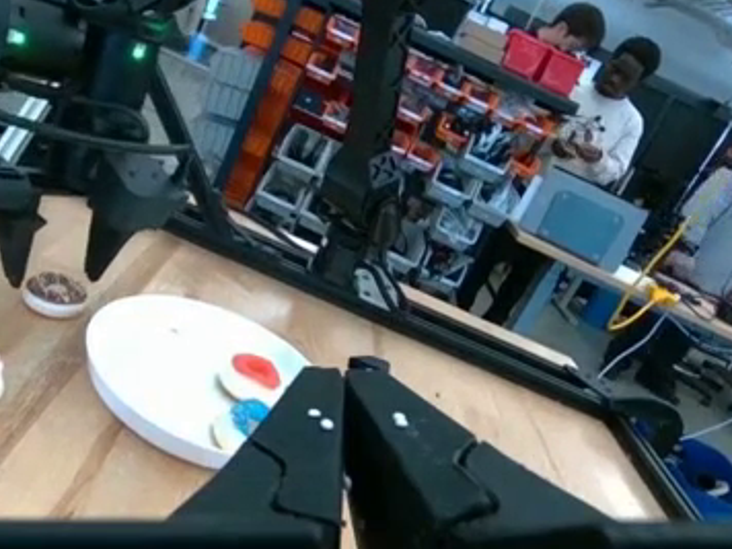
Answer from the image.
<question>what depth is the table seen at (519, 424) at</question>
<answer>69.4 cm</answer>
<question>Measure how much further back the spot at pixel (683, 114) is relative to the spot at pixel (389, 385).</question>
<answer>423.2 cm</answer>
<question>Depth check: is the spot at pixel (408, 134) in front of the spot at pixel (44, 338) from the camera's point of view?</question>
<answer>no</answer>
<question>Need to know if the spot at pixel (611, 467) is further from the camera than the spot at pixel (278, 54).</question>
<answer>no</answer>
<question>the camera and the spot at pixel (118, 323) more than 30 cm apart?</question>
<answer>yes</answer>
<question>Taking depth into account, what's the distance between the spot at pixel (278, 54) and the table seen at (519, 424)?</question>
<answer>201.5 cm</answer>
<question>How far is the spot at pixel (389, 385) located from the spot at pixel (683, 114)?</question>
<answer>474.6 cm</answer>
